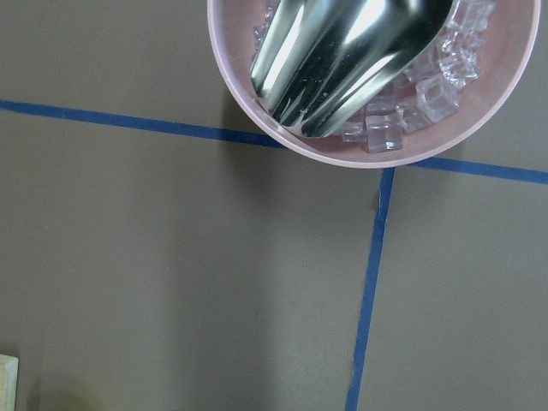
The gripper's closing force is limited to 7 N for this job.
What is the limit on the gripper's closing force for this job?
7 N
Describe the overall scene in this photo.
A pale pink bowl holding clear cubes that look like ice and a shiny metal scoop sits at the top of a grey surface. Blue lines cross the surface, and much of the rest of it is empty. Part of a pale object shows at the lower left edge.
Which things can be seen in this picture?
A pink bowl, clear ice-like cubes, a shiny metal scoop, blue lines on a grey surface and part of a pale object at the edge are in view.
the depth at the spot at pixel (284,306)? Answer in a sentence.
The distance from the camera to the spot at pixel (284,306) comes out to 34.9 centimetres.
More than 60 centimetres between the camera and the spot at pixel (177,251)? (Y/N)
N
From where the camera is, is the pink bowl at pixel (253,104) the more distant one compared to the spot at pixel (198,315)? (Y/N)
N
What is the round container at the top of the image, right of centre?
A pale pink bowl
